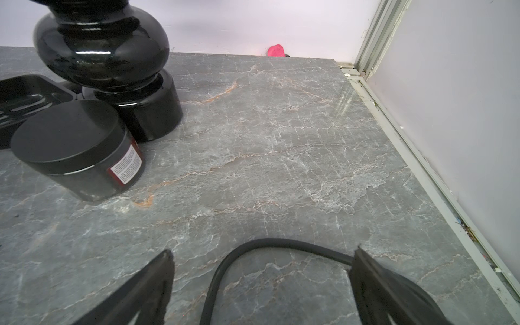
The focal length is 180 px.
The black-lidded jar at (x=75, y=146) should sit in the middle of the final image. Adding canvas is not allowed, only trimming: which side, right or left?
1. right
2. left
1
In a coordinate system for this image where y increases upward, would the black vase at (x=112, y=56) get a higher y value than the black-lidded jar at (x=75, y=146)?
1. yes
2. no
1
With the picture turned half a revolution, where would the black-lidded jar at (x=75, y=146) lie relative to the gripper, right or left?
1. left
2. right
2
